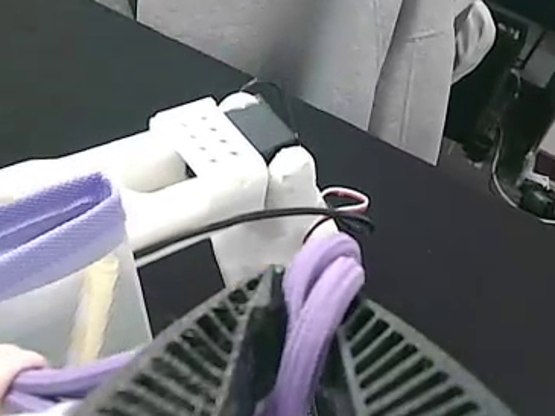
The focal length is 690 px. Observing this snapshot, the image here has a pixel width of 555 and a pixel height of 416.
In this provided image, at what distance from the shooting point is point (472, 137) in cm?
206.7

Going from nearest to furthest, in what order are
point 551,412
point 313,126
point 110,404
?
point 110,404
point 551,412
point 313,126

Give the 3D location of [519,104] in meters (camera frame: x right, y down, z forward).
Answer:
(0.769, -0.331, 2.101)

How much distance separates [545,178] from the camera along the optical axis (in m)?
2.045

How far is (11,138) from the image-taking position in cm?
53.1

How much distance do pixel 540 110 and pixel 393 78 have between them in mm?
1506

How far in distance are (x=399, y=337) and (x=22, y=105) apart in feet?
1.675

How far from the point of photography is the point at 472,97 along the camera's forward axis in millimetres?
2004

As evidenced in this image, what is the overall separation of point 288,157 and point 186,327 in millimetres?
233

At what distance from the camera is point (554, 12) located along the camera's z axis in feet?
6.076

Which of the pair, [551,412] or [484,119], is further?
[484,119]

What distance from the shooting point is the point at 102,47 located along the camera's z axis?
63.9 cm

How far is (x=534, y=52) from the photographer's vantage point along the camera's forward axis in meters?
1.951

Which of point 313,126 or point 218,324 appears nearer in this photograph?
point 218,324

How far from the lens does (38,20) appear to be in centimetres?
65.1

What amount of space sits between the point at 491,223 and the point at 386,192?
9.4cm

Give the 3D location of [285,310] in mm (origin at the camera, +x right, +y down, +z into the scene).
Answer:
(1, 18, 123)
